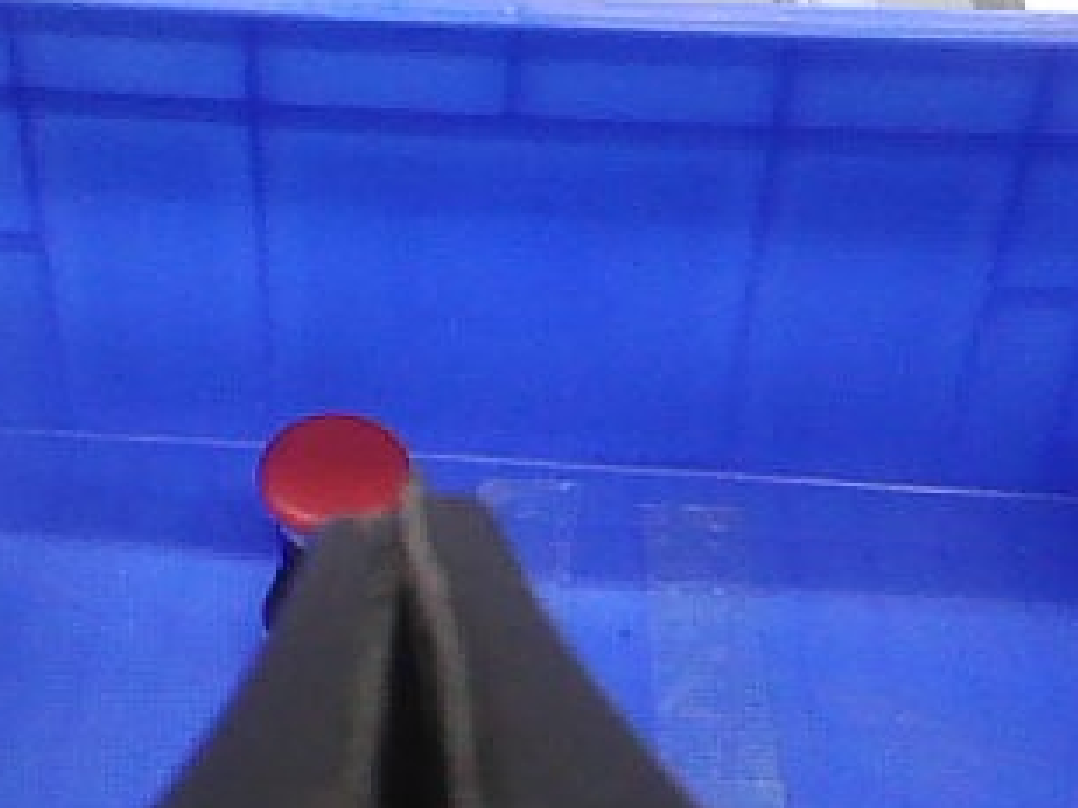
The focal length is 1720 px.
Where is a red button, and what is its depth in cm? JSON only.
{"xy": [330, 466], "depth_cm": 43.2}
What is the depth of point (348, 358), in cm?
51.1
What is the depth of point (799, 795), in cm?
43.9
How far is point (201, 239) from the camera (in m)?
0.49
